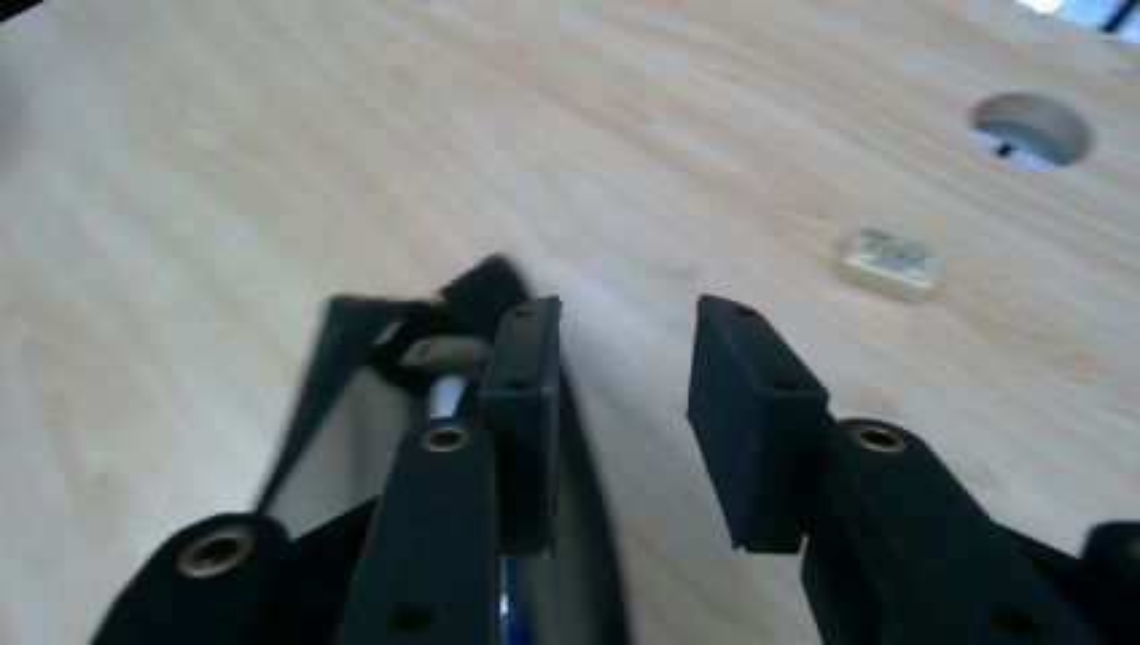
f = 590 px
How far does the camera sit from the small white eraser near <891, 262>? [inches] 9.0 in.
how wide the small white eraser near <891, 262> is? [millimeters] 23 mm.
